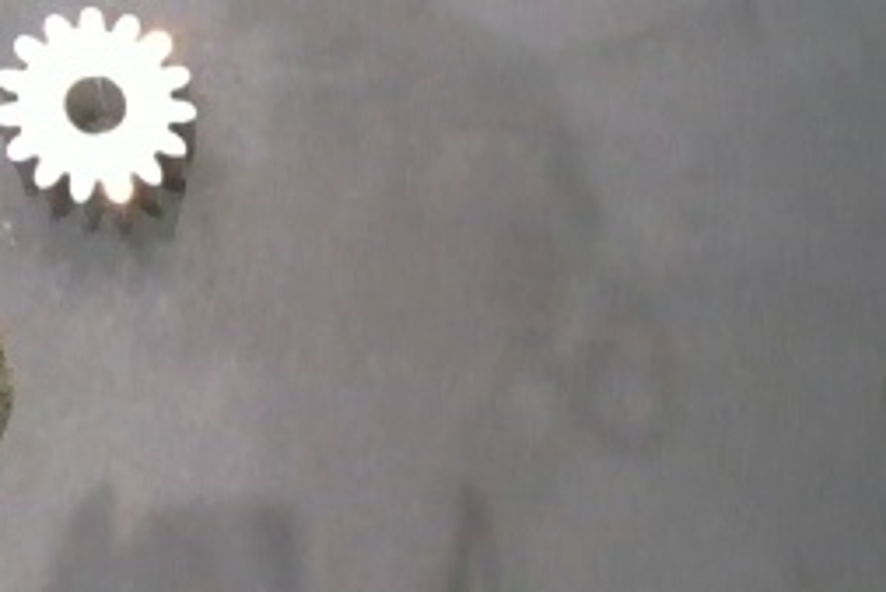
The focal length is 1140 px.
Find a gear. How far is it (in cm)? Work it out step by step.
Position in the image: (99, 120)
Edges: (5, 90), (191, 127)
Size in the image = sqrt((191 - 5)^2 + (127 - 90)^2) = 190 px
Physical size ≈ 4.7 cm
Distance = focal length * physical size / size in the image = 1140 * 4.7 / 190 = 28.2 cm
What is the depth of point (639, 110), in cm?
34.3
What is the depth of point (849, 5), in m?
0.355
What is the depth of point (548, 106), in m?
0.339
